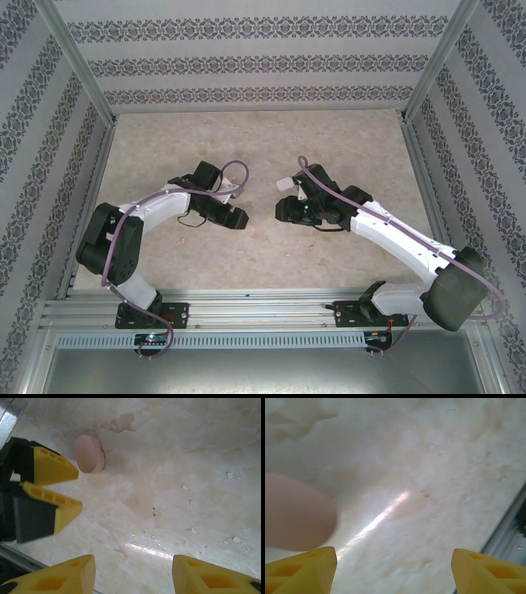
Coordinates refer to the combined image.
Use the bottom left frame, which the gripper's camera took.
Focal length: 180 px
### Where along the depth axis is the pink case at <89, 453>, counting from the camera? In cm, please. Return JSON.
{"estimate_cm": 26.8}

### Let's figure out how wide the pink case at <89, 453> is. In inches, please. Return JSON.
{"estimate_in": 1.8}

